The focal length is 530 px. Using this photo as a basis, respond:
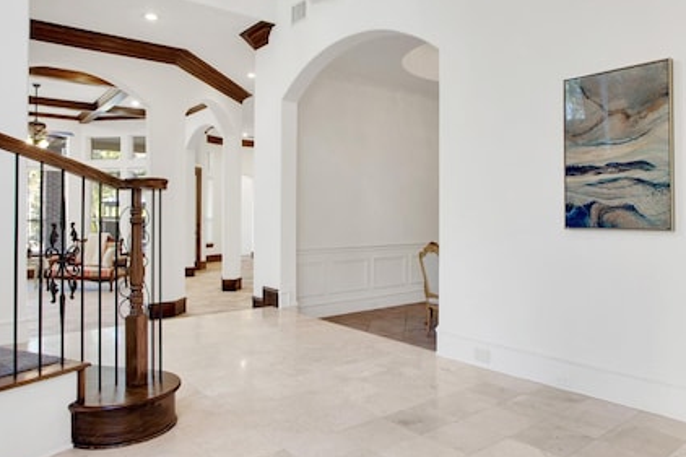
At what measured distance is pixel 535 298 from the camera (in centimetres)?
388

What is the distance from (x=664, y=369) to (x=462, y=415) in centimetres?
128

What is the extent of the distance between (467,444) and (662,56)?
8.42 feet

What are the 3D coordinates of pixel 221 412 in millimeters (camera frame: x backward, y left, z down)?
(-3311, 750, 1143)

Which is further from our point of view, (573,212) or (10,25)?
(10,25)

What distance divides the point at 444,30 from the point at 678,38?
1914 mm

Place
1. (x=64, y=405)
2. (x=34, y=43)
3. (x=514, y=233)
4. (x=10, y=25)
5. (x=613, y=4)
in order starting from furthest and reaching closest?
(x=34, y=43) → (x=10, y=25) → (x=514, y=233) → (x=613, y=4) → (x=64, y=405)

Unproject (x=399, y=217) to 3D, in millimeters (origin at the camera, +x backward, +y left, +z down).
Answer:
(-7903, -855, -174)

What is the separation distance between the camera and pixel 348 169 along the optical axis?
24.1 feet

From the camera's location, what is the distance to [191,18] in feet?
19.7

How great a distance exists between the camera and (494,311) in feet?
13.6

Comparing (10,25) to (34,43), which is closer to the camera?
(10,25)

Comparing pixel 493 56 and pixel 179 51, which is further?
pixel 179 51

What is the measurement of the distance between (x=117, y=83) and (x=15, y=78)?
1930mm

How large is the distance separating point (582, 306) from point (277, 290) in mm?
3872

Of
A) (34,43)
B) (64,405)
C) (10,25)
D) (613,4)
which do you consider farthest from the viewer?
(34,43)

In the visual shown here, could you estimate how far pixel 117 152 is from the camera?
1206 centimetres

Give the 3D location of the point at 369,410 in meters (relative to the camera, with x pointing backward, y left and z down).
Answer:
(-3.32, -0.17, 1.15)

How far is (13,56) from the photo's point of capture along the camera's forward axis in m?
4.75

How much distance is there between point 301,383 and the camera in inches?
153

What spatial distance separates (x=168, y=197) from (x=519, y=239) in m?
4.67

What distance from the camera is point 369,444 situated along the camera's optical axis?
283cm

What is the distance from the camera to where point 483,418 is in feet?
10.4
